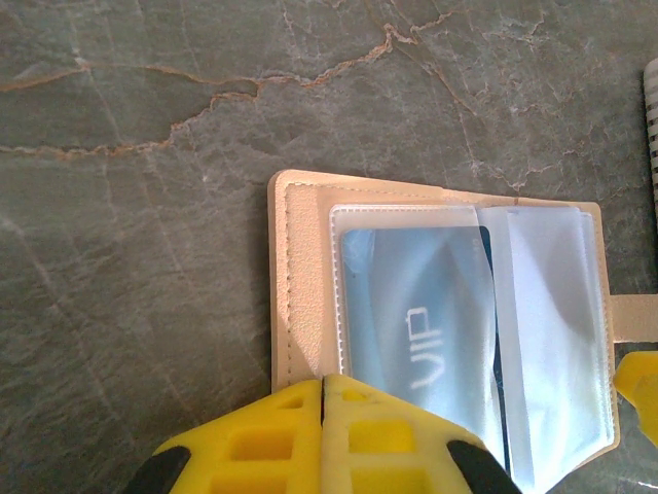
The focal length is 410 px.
The card holder at (x=298, y=309) is at a depth of 9.2 centimeters.
The distance between the lens and point (x=158, y=151) is 8.4 centimeters.
From the viewpoint of this photo, point (x=110, y=305) is 7.6 centimeters away.
The distance between the camera and point (x=212, y=276) comes out to 8.7 centimeters.
The z-distance from the camera to point (x=579, y=178) is 18.7 centimeters.
From the lens, point (x=287, y=128) is about 10.2 centimeters away.
Point (x=47, y=185) lies at roughly 7.2 centimeters from the camera.
From the viewpoint of this photo, point (x=104, y=94) is 7.9 centimeters away.
